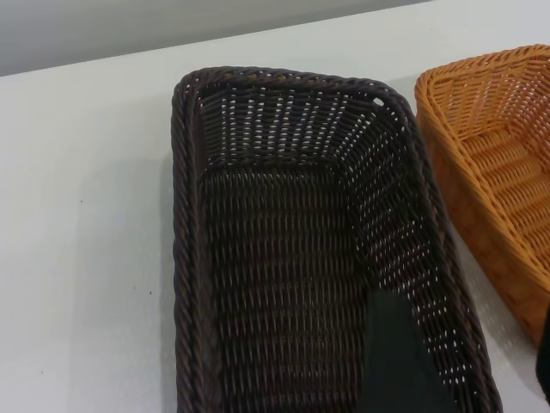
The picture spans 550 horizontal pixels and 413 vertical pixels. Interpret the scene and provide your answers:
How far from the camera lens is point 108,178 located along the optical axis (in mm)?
477

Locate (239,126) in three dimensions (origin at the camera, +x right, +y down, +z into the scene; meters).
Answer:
(-0.037, -0.077, 0.469)

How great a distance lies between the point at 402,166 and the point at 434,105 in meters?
0.074

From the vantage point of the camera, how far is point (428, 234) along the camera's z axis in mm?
402

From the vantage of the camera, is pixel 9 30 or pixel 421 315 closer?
pixel 421 315

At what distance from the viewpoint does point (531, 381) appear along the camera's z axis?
0.454 m

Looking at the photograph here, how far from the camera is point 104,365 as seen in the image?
0.394 meters

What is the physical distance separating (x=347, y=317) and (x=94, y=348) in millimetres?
200

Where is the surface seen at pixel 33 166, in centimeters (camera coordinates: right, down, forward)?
(-21.8, -4.1, 46.9)

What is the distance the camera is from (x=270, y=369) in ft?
1.328

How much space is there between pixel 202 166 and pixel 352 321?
0.186 m

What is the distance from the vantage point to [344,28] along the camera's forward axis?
2.129ft

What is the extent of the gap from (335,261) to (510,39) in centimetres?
43.8

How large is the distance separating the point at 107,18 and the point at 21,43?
95 millimetres

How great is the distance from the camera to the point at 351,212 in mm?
493

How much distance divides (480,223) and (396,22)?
330 mm

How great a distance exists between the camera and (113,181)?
0.476 meters

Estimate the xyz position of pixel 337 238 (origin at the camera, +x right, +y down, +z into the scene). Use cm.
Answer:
(5.2, 2.4, 47.9)

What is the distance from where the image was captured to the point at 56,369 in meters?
0.386
